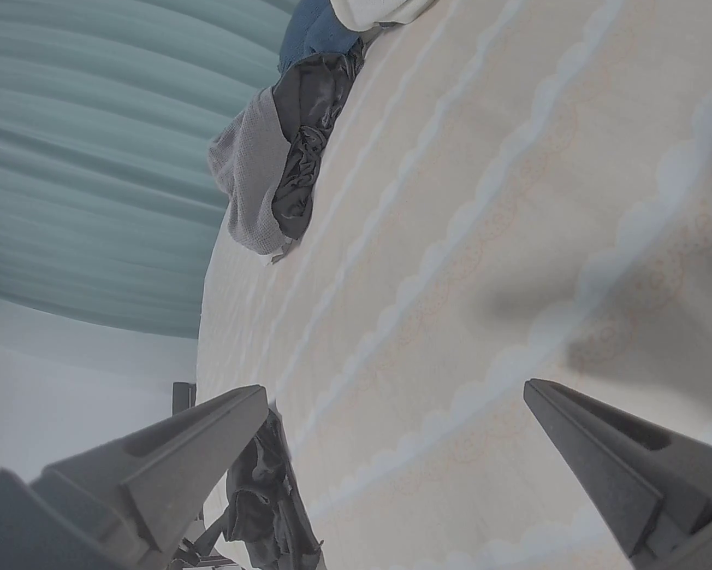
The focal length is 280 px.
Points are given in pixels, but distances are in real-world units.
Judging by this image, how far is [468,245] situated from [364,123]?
7.95 inches

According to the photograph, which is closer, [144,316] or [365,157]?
[365,157]

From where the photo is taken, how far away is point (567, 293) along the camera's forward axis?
100 mm

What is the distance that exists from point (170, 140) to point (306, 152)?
1489mm

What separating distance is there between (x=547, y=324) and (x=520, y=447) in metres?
0.058

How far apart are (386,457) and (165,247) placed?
7.195ft

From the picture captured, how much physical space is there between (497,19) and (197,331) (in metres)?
3.092

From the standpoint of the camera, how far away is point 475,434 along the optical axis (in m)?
0.128

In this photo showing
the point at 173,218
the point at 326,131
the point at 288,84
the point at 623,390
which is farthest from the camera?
the point at 173,218

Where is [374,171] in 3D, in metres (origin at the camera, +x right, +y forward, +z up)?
(0.016, 0.239, 0.100)

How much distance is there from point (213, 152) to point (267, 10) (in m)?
1.246

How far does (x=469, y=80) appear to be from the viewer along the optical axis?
15.4cm

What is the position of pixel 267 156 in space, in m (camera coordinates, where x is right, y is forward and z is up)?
(-0.114, 0.327, 0.158)

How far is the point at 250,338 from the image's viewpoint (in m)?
0.506

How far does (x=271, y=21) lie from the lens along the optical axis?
980mm

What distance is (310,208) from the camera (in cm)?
35.0

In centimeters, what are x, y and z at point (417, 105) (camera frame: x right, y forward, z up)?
(4.8, 20.0, 14.6)

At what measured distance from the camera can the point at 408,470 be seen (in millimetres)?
162

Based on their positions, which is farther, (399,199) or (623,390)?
(399,199)

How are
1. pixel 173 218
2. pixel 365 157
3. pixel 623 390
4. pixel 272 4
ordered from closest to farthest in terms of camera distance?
pixel 623 390
pixel 365 157
pixel 272 4
pixel 173 218

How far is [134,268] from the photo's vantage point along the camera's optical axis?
189.0 centimetres

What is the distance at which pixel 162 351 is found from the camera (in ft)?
8.066

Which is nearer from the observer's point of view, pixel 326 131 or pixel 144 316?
pixel 326 131
